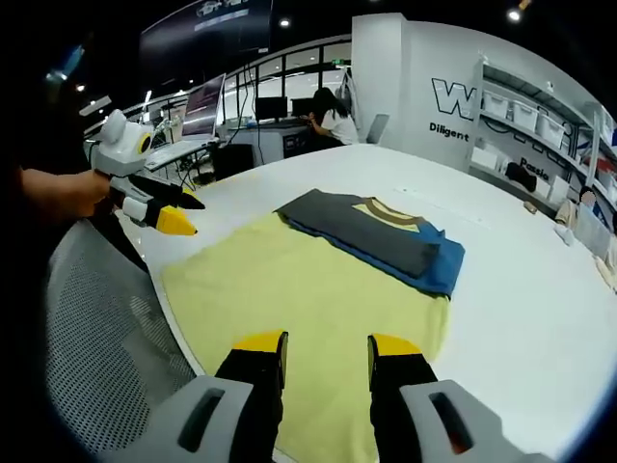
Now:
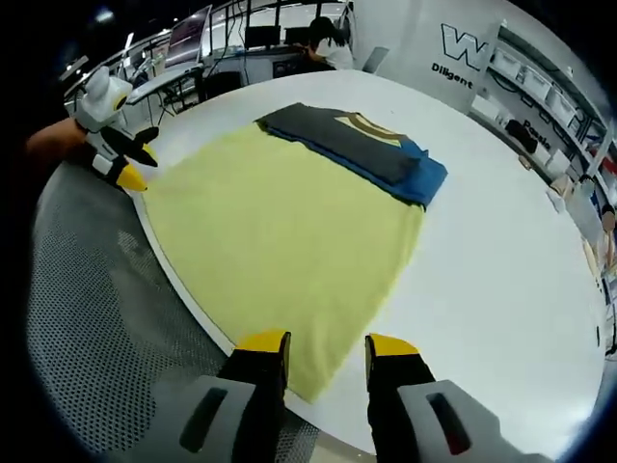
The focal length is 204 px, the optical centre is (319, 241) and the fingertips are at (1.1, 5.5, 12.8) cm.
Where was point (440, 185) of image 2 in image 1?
[460, 267]
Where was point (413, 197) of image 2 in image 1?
[437, 288]
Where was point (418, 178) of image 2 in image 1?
[440, 267]
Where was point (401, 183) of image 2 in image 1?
[424, 275]
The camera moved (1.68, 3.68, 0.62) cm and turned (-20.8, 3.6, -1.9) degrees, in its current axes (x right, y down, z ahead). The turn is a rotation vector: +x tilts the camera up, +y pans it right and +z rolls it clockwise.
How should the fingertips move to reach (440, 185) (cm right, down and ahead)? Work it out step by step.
Match in image 1: (460, 267)
Lens distortion: too large to triangulate
Estimated depth ≈ 26.7 cm
Right of the camera ≈ 18.6 cm
Down from the camera ≈ -8.6 cm
Offset = (right, down, depth) - fingertips = (18.6, -8.6, 26.7) - (1.1, 5.5, 12.8) = (17.5, -14.1, 13.9) cm
Would the fingertips close on that exact spot? no
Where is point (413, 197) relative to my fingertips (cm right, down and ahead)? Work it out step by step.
Match in image 1: (437, 288)
Lens distortion: too large to triangulate
Estimated depth ≈ 23.8 cm
Right of the camera ≈ 12.0 cm
Down from the camera ≈ -5.6 cm
Offset = (right, down, depth) - fingertips = (12.0, -5.6, 23.8) - (1.1, 5.5, 12.8) = (10.9, -11.1, 11.0) cm
Would the fingertips close on that exact spot? no
